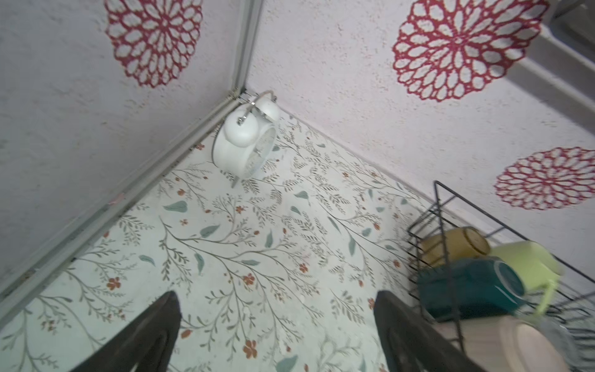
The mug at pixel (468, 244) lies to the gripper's right.
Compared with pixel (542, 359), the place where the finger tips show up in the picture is higher.
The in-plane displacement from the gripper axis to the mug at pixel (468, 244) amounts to 0.31 meters to the right and 0.15 meters down.
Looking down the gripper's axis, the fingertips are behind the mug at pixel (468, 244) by 0.20 meters.
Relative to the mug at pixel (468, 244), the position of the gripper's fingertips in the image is lower.
